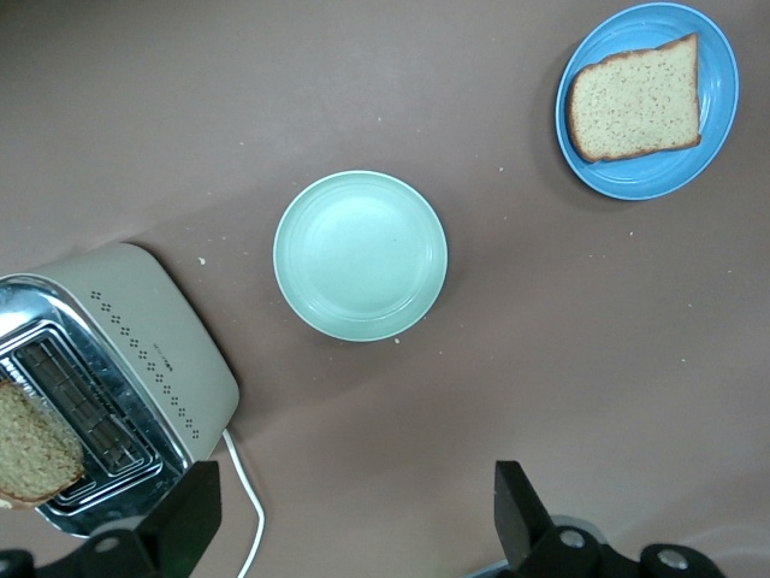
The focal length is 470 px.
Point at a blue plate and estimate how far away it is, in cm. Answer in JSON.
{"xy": [647, 24], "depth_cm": 49.1}
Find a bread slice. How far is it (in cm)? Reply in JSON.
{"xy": [632, 101], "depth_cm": 49.7}
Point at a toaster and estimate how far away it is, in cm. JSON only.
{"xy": [102, 340], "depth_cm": 39.2}
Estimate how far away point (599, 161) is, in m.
0.528
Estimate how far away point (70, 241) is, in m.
0.540
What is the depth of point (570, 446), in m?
0.638
